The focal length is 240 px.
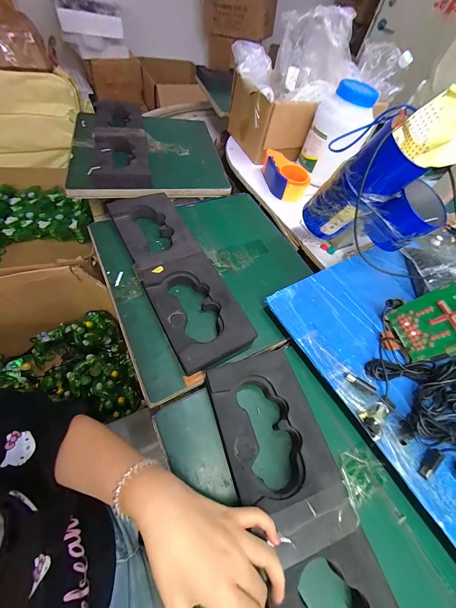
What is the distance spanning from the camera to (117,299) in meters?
0.426

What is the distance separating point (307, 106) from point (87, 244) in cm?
101.8

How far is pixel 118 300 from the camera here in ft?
1.399

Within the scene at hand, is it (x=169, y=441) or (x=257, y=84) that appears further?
(x=257, y=84)

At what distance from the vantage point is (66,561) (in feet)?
0.893

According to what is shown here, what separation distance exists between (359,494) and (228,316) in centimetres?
29.9

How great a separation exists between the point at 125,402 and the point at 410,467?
87.7 centimetres

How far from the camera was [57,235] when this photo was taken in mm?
1065

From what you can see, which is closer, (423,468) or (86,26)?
(423,468)

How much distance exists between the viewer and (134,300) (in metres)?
0.428

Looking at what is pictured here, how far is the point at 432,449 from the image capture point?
0.320 m

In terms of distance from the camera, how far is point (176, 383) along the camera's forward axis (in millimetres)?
366

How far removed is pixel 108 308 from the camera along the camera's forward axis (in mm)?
1052

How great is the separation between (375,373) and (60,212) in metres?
1.347

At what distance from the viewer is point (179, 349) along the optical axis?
36.0cm

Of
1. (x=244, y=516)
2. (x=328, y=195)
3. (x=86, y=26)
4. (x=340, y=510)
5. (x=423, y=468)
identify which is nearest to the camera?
(x=244, y=516)

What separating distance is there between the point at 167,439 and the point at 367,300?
422mm

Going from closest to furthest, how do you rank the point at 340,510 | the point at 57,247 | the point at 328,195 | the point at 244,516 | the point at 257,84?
the point at 244,516
the point at 340,510
the point at 328,195
the point at 257,84
the point at 57,247

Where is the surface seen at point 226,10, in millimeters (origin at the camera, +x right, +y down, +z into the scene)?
(-9, -1453, 1183)

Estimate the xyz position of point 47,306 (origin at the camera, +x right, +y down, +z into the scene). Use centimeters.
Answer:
(-69.8, 1.0, 92.6)

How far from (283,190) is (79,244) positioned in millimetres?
959

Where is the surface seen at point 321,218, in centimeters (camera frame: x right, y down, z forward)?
(18.2, -16.6, 46.2)

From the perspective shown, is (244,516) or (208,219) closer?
(244,516)
